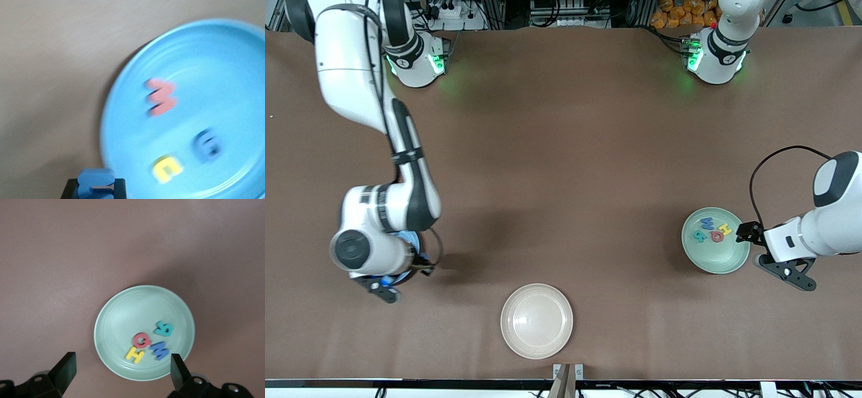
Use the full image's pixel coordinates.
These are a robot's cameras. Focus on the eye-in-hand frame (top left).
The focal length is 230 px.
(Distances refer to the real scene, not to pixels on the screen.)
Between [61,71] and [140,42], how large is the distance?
77mm

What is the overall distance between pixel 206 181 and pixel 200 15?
169 mm

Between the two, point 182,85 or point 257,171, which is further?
point 257,171

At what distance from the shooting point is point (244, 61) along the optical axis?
23.5 cm

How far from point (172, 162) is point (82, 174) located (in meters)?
0.116

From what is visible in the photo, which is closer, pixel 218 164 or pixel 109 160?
pixel 109 160

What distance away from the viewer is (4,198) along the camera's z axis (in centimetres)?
21.5

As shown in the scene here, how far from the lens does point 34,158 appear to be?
0.215 metres

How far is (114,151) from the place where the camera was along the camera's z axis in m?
0.214

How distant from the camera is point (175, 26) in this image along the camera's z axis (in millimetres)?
224

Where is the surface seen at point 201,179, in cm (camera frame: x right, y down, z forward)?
(7.3, 8.5, 25.2)

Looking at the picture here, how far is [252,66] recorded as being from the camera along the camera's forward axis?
0.778 feet

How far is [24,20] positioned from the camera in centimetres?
19.4

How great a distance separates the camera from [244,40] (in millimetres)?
223

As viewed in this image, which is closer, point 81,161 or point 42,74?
point 42,74

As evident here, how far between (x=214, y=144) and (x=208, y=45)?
9.8 centimetres

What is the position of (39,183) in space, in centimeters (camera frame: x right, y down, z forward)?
(-9.2, 8.3, 22.1)
